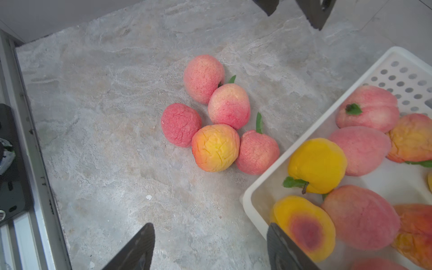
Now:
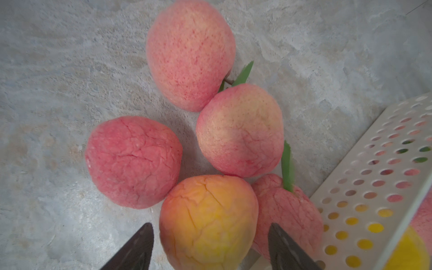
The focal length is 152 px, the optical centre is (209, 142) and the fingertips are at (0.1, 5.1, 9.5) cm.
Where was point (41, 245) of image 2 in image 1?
[138, 170]
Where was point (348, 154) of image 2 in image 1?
[315, 123]
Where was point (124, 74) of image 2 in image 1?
[173, 93]
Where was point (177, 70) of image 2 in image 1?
[196, 82]
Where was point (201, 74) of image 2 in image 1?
[206, 82]
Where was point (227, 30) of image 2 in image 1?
[217, 63]
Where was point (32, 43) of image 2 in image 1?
[135, 85]
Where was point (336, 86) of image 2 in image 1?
[302, 82]
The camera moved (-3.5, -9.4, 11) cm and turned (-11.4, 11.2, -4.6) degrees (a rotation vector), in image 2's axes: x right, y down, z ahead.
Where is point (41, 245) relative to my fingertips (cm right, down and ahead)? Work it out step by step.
In image 1: (138, 170)
Lens distortion: small
Without the rotation = (138, 170) rotated by (11.4, -11.2, 4.6) degrees = (98, 133)
Parallax in y = 133 - 245 = -112 px
Pixels from centre = 133 - 142 = -9 px
Depth = (focal length · move down - pixels from centre · move ahead) / parallax = (152 · (-9.4) - (-9) · 11) / (-112) = (-1428.8 - (-99)) / (-112) = -1329.8 / (-112) = 11.9 cm
Right of the camera ≈ -13.3 cm
Down from the camera ≈ 7.6 cm
Offset = (right, down, depth) - fingertips = (-13.3, 7.6, 11.9) - (0.1, 5.1, 9.5) = (-13.4, 2.5, 2.4) cm
Between the fingers? no
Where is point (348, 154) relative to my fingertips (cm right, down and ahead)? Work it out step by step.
In image 1: (315, 123)
Lens distortion: small
Without the rotation = (315, 123) rotated by (11.4, -11.2, 4.6) degrees = (281, 102)
Parallax in x = 281 - 348 = -67 px
Pixels from centre = 281 - 209 = 72 px
Depth = (focal length · move right - pixels from centre · move ahead) / parallax = (152 · (-3.5) - 72 · 11) / (-67) = (-532 - 792) / (-67) = -1324 / (-67) = 19.8 cm
Right of the camera = (x - centre x) · depth / focal length = (348 - 209) · 19.8 / 152 = 18.1 cm
Down from the camera = (y - centre y) · depth / focal length = (154 - 142) · 19.8 / 152 = 1.6 cm
Offset = (right, down, depth) - fingertips = (18.1, 1.6, 19.8) - (0.1, 5.1, 9.5) = (18.0, -3.5, 10.3) cm
Between the fingers? no
